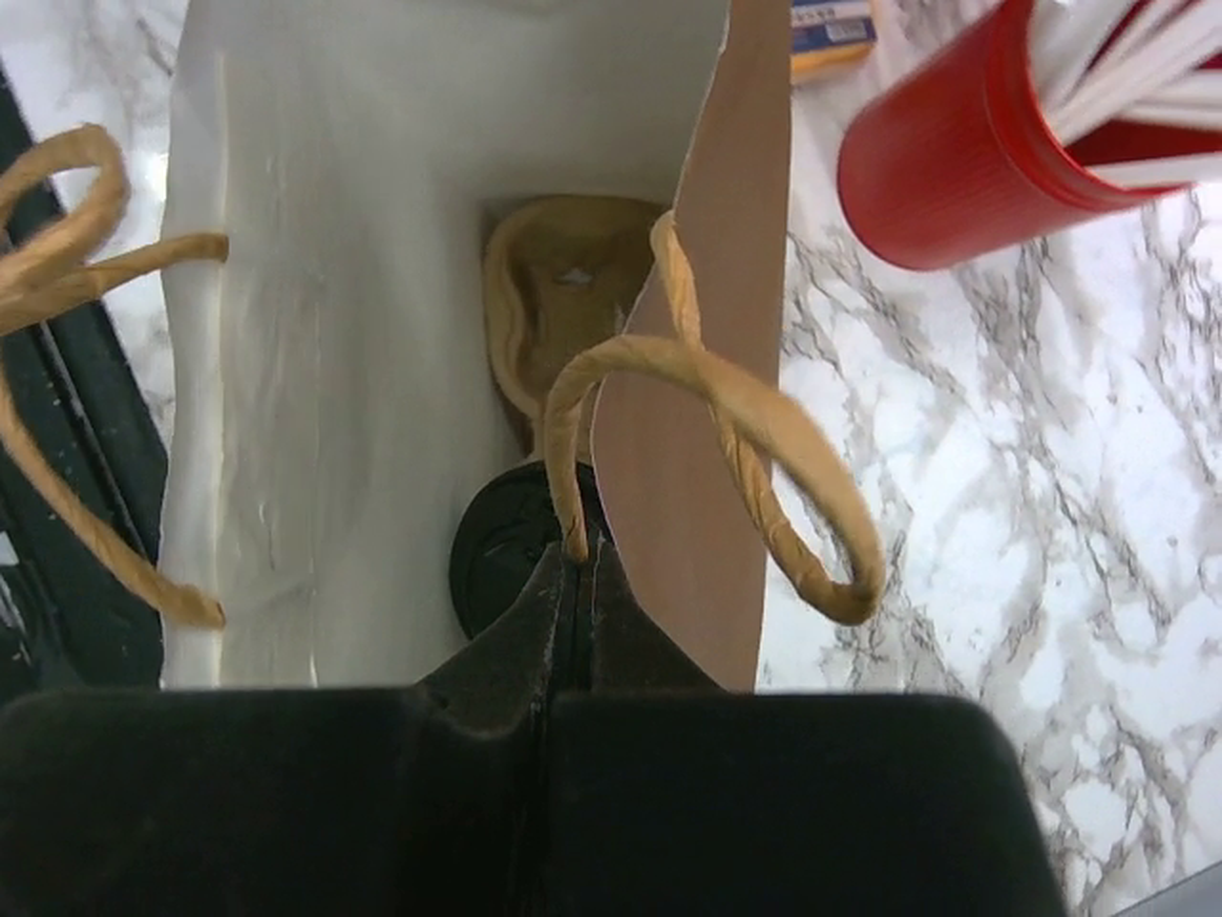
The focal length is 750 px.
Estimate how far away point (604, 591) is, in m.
0.116
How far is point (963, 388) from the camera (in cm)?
44.7
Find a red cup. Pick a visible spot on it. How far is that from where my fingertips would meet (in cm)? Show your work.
Where the fingertips would meet: pixel (585, 562), depth ~ 14.9 cm
Red cup: pixel (951, 170), depth ~ 33.3 cm
Ahead = object depth - fingertip depth = 33.3 - 14.9 = 18.4 cm
Right of the fingertips ~ 15.6 cm
Down from the fingertips ~ -15.0 cm
Straight-line distance = sqrt(ahead**2 + right**2 + down**2) = sqrt(18.4**2 + 15.6**2 + (-15.0)**2) = 28.4 cm
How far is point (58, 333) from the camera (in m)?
0.370
